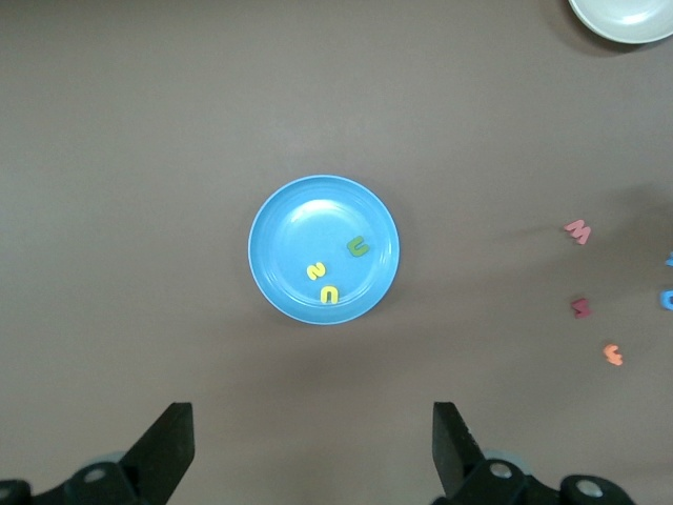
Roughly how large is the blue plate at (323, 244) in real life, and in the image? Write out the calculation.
Physical size ≈ 19.8 cm
Opposite edges: (248, 250), (399, 250)
Apparent size = 399 − 248 = 151 px
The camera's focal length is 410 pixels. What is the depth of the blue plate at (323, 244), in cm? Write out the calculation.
Distance from the camera = focal length × physical size / apparent size = 410 × 19.8 / 151 = 53.8 cm
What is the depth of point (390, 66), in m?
0.535
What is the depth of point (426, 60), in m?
0.535
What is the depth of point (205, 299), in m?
0.565
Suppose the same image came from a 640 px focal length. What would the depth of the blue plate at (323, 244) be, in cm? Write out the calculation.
Distance from the camera = focal length × physical size / apparent size = 640 × 19.8 / 151 = 83.9 cm
